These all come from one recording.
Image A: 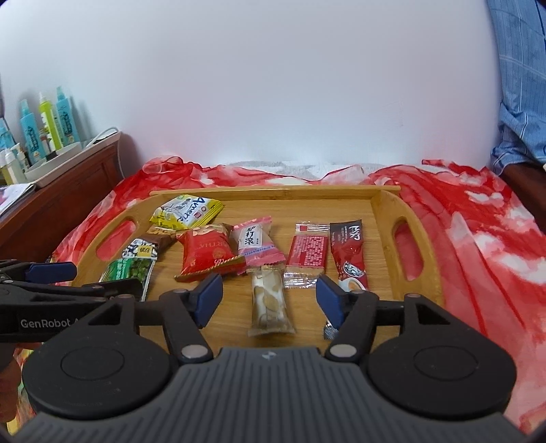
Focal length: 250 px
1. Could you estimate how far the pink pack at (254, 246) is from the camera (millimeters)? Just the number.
239
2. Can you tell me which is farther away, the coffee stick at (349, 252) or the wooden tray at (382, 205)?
wooden tray
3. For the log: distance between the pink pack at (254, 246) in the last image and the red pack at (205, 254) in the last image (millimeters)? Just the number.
48
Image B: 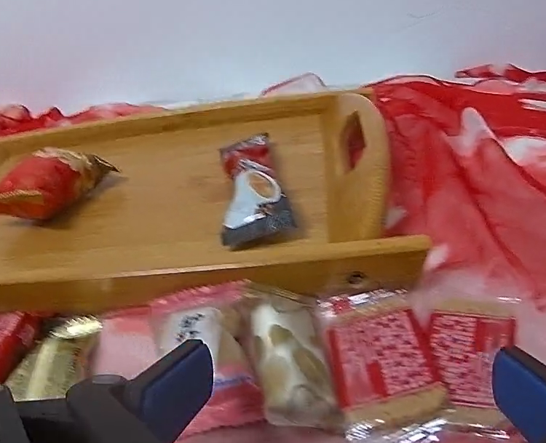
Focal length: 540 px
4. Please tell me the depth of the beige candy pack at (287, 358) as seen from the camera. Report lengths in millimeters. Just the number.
189
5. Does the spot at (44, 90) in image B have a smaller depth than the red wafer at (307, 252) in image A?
No
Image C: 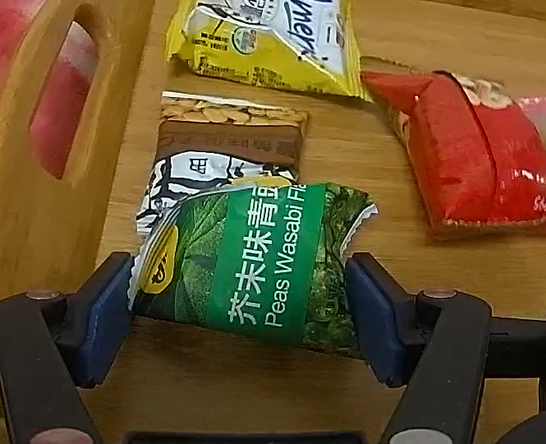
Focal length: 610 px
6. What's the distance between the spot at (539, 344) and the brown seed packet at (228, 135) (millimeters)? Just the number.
131
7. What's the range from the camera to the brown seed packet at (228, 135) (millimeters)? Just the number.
201
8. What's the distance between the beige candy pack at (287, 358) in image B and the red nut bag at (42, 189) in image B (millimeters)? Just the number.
201
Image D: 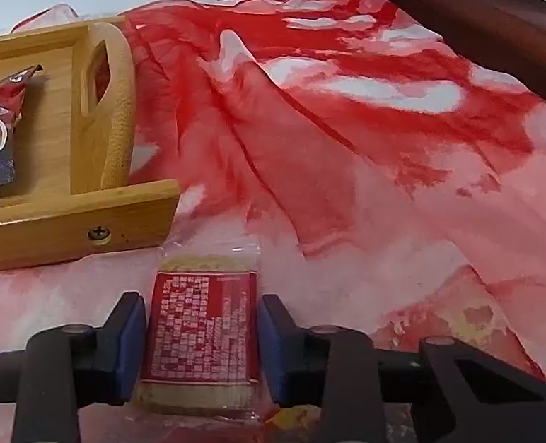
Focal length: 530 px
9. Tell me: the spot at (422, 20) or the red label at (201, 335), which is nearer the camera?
red label at (201, 335)
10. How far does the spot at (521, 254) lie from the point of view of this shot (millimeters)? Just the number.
206
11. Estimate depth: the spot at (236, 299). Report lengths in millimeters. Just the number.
149
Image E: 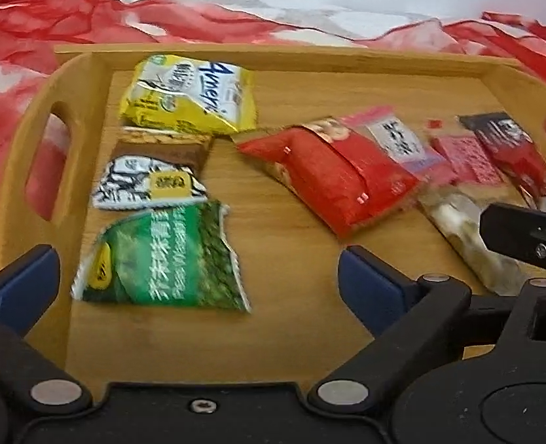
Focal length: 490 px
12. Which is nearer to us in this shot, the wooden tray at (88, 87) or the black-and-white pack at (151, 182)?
black-and-white pack
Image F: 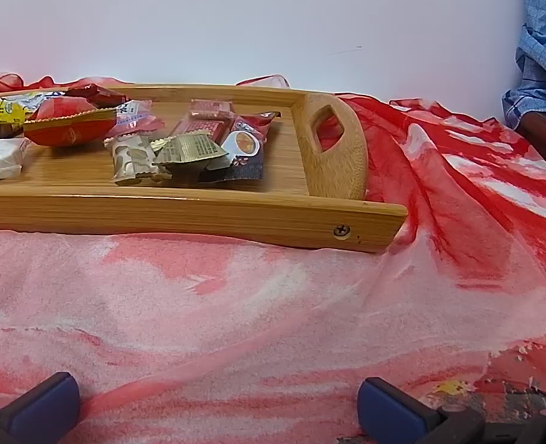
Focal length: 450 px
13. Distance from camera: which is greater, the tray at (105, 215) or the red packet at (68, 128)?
red packet
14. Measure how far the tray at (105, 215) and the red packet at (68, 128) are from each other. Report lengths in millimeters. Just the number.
105
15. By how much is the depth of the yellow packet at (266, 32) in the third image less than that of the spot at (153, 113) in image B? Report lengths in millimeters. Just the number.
233
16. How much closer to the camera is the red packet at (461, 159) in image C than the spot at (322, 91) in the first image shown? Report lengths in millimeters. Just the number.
292
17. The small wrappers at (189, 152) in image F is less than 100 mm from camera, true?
No
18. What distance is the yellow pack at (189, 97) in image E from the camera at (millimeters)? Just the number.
269
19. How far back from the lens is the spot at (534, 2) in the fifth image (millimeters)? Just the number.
598
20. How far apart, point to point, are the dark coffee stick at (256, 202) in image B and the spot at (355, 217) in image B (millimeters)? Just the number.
52
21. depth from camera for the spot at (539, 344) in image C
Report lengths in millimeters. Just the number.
96
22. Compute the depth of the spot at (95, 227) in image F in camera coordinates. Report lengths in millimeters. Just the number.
214
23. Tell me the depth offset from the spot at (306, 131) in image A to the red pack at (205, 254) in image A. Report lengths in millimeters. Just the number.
-314
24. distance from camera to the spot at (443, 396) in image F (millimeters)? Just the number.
152
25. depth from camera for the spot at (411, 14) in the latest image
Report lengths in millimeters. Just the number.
608
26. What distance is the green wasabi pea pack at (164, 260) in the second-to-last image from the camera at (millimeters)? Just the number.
196
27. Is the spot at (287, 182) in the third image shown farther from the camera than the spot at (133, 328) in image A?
Yes
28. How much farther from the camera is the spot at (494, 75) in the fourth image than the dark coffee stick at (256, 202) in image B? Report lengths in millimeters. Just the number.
122
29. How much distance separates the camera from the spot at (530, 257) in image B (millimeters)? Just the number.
238
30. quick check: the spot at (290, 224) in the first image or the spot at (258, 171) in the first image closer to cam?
spot at (290, 224) in the first image
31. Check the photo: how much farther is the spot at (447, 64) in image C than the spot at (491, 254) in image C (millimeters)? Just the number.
69
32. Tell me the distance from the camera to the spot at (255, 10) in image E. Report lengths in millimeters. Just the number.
460
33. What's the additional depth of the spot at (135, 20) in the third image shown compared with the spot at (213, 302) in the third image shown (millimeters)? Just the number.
104
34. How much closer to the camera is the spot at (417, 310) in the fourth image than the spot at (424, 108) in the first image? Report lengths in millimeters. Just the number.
261
